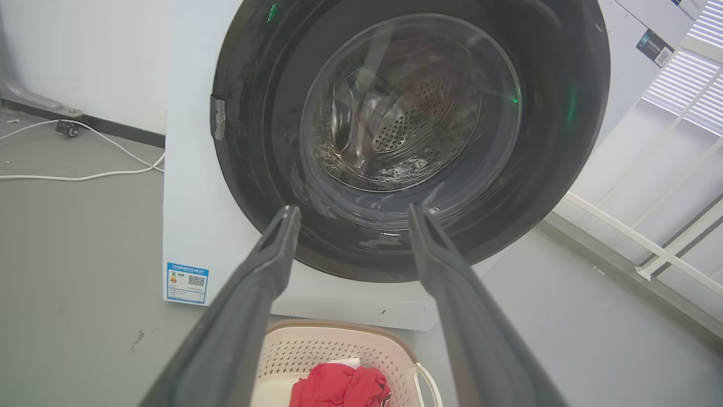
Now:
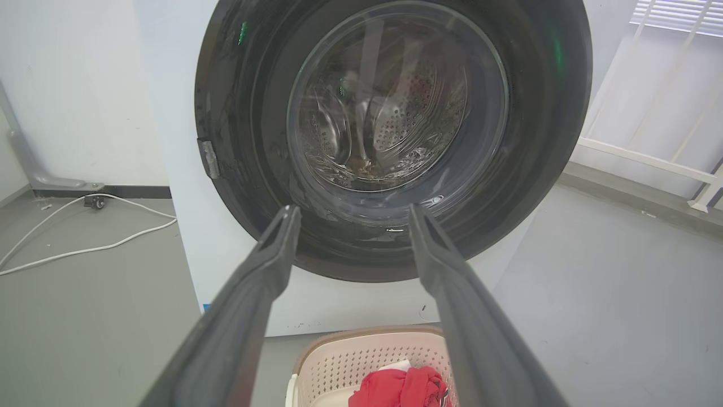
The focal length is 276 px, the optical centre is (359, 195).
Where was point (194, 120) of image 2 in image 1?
[211, 75]
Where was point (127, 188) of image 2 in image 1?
[106, 123]
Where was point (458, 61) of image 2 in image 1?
[480, 88]
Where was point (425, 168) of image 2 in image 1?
[421, 179]
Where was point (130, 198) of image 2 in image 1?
[107, 134]
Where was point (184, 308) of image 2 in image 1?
[142, 262]
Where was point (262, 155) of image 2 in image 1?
[272, 128]
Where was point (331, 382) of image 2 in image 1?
[279, 365]
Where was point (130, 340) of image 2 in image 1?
[77, 282]
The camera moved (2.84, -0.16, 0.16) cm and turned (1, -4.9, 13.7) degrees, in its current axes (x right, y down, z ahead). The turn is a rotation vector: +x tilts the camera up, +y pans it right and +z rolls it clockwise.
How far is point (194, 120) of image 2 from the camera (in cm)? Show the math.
Same point in image 1: (211, 75)
Lens distortion: small
With the camera's turn undone = (211, 75) rotated by (-1, 4.9, -13.7) degrees = (219, 119)
Disparity in x = 219 - 194 = 25 px
Pixels from centre = 219 - 359 = -140 px
Depth = (focal length × move right - pixels from centre × move ahead) / disparity = (276 × 2.84 - (-140) × 0.16) / 25 = (783.84 - (-22.4)) / 25 = 806.24 / 25 = 32.2 cm
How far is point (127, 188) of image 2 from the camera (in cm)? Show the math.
Same point in image 1: (106, 123)
Lens distortion: too large to triangulate
Depth ≈ 99.4 cm
